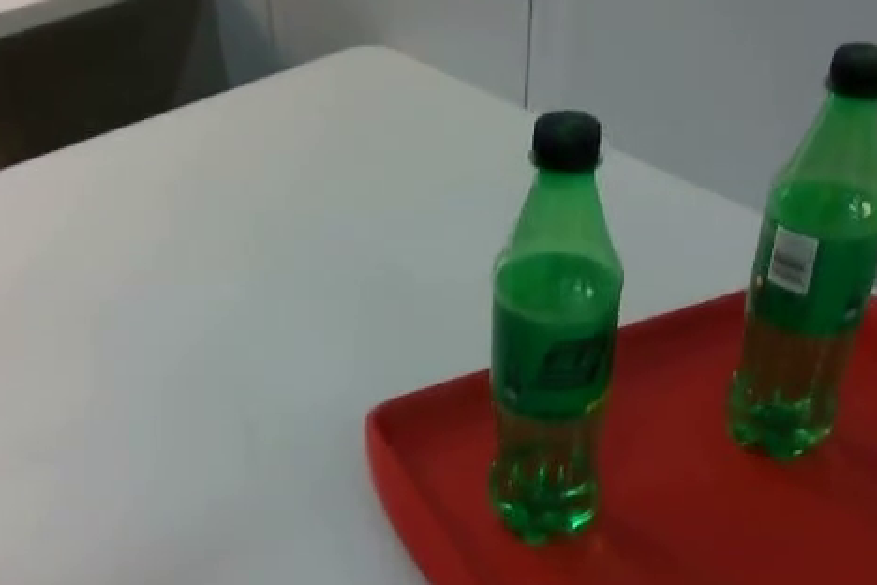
### Which direction would be a mistaken instruction for sliding from the dark cap at [566, 141] over to the bottle at [829, 210] in this image, left or right?
left

### If the wrist camera rolled 180 degrees about its lens axis, on which side of the bottle at [829, 210] would the dark cap at [566, 141] appear, right or left?
right

### If something struck the tray at [720, 557] on its left as seen in the photo, would the tray at [720, 557] move toward the edge or the middle of the frame?
the edge

